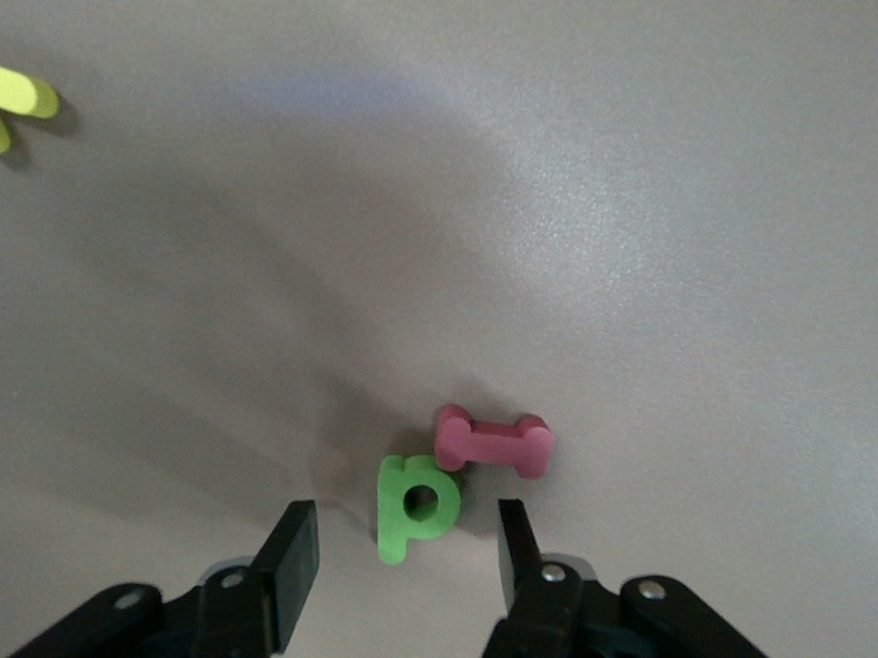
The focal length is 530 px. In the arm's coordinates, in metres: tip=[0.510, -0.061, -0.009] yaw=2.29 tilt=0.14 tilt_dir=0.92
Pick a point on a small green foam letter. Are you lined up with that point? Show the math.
Small green foam letter: pixel (416, 509)
Going straight down, the gripper lands at: (407, 524)
Offset right in the picture ≈ 0.003 m
Offset up in the picture ≈ 0.007 m
Picture right, in the arm's axes = (cos(yaw), sin(yaw)) = (cos(2.29), sin(2.29)) = (-0.659, 0.752)
Picture up, in the arm's axes = (-sin(yaw), cos(yaw)) = (-0.752, -0.659)
Move = offset right × picture right + offset up × picture up = 0.003 × (-0.659, 0.752) + 0.007 × (-0.752, -0.659) = (-0.007, -0.002) m
Goal = tip + move = (0.510, -0.061) + (-0.007, -0.002) = (0.503, -0.063) m
Length of the move = √((-0.007)² + (-0.002)²) = 0.007 m
Lined up (within 0.02 m)? 0.007 < 0.02, so yes
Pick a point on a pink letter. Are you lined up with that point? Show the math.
Pink letter: pixel (494, 440)
Going straight down, the gripper lands at: (407, 524)
Offset right in the picture ≈ 0.025 m
Offset up in the picture ≈ 0.031 m
Picture right, in the arm's axes = (cos(yaw), sin(yaw)) = (cos(2.29), sin(2.29)) = (-0.659, 0.752)
Picture up, in the arm's axes = (-sin(yaw), cos(yaw)) = (-0.752, -0.659)
Move = offset right × picture right + offset up × picture up = 0.025 × (-0.659, 0.752) + 0.031 × (-0.752, -0.659) = (-0.040, -0.002) m
Goal = tip + move = (0.510, -0.061) + (-0.040, -0.002) = (0.470, -0.063) m
Length of the move = √((-0.040)² + (-0.002)²) = 0.040 m
Lined up (within 0.02 m)? 0.040 ≥ 0.02, so no
